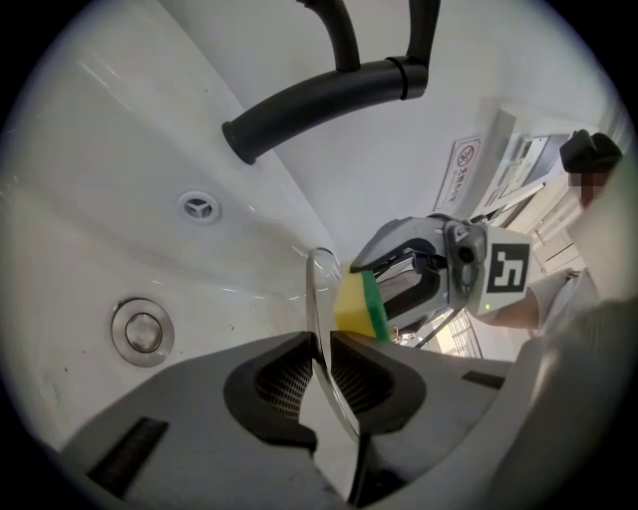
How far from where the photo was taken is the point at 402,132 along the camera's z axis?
0.203 metres

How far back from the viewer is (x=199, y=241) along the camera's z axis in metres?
0.113

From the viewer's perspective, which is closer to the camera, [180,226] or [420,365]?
[420,365]

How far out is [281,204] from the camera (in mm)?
165

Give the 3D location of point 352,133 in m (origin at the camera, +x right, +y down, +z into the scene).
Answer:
(0.051, -0.192, 0.194)

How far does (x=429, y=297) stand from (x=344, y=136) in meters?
0.256

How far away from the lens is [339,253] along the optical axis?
48.5cm

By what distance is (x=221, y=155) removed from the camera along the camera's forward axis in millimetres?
88

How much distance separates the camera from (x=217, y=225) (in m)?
0.109

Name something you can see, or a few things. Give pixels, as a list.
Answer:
- round metal drain (143, 331)
- yellow-and-green rectangular sponge (359, 304)
- black curved faucet (319, 100)

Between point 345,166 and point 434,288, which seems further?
point 345,166

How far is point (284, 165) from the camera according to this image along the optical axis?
0.211 meters

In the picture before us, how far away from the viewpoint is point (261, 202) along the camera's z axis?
0.127 m

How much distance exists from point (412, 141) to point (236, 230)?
0.335m

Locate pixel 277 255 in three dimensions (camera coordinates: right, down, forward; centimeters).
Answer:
(-5.1, -0.1, 17.9)

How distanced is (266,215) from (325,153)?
0.161 metres
